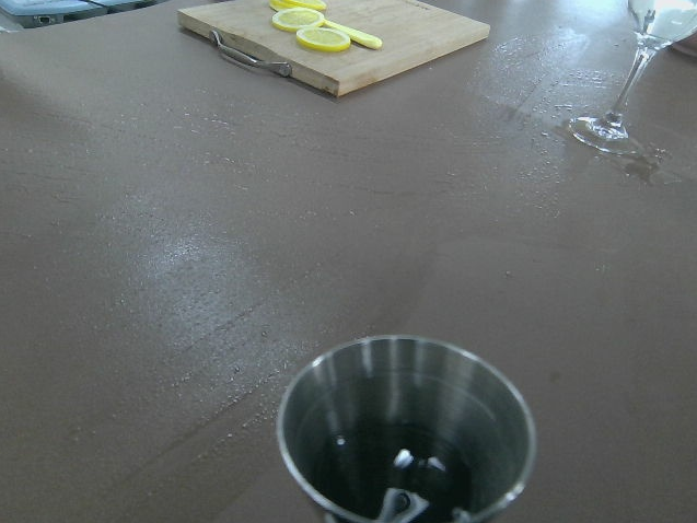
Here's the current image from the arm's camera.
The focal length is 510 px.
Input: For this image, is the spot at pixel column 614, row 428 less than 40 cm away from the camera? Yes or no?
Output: yes
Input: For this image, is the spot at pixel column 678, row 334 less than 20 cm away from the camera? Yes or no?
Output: no
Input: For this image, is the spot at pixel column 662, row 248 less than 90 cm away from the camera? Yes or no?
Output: yes
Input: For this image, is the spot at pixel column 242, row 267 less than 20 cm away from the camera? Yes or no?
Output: no
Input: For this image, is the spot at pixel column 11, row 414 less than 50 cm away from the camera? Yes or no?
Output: yes
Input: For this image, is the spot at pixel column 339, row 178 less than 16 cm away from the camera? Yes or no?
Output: no
